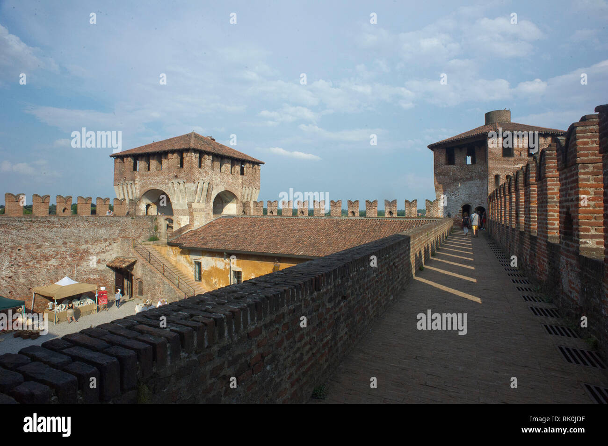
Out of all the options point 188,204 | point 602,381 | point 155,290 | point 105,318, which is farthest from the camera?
point 188,204

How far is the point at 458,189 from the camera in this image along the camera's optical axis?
3105 cm

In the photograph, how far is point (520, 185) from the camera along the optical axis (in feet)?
33.3

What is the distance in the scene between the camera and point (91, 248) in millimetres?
23969

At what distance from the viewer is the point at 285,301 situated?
2752mm

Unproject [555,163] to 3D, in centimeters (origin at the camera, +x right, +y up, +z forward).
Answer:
(488, 116, 643)

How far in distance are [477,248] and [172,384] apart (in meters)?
15.2

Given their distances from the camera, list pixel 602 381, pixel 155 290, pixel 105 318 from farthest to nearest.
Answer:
pixel 155 290 → pixel 105 318 → pixel 602 381

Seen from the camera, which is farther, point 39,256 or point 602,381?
point 39,256

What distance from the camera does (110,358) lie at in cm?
153

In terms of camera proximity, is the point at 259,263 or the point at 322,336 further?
the point at 259,263

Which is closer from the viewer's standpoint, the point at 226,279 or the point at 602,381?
the point at 602,381

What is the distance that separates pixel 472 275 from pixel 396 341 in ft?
17.2

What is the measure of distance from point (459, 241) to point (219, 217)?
17642 millimetres

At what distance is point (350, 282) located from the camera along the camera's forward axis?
4.18 meters

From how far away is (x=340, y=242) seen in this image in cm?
1805

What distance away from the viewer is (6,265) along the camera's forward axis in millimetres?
19578

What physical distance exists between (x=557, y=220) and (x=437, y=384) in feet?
16.0

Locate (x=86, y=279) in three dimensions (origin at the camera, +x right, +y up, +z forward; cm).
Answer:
(-1562, -409, 2380)

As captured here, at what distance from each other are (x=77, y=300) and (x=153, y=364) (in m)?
23.9

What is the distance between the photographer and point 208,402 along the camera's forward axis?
203 centimetres

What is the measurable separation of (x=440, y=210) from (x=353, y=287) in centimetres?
3040

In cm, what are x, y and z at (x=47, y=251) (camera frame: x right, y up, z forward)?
(-1666, -189, 2158)
